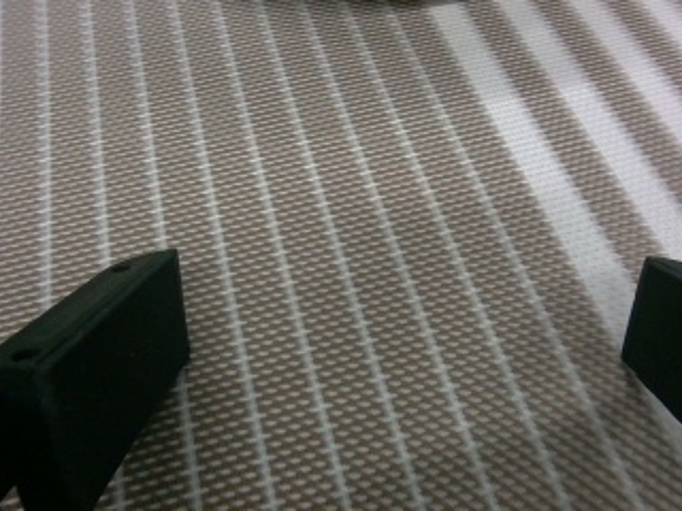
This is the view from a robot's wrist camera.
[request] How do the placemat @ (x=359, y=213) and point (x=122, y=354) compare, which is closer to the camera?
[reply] Point (x=122, y=354).
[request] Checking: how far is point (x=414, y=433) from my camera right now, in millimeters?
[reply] 105 mm.
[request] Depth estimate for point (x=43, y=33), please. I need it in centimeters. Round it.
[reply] 16 cm.
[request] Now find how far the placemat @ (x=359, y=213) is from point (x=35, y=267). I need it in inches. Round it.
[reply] 3 in.
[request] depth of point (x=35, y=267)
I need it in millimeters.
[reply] 124 mm.
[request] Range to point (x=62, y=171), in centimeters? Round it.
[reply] 14 cm.
